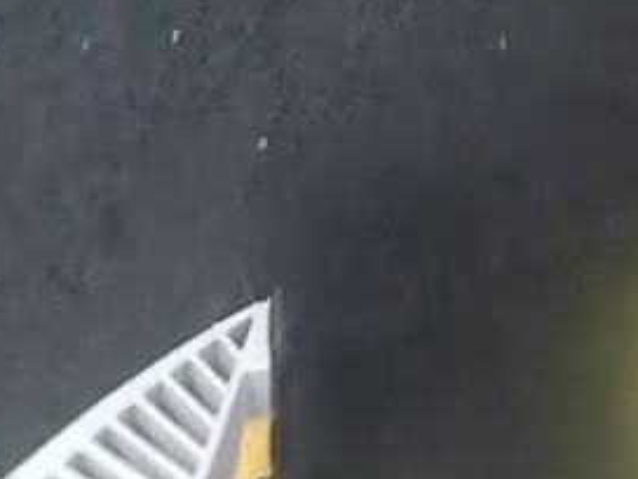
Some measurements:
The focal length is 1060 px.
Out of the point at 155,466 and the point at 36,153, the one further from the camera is the point at 36,153.
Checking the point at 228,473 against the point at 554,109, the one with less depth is the point at 228,473.
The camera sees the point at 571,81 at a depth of 13.9 centimetres.
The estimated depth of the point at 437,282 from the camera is 14.1 centimetres.
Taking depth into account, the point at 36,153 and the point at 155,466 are 5.0 centimetres apart.
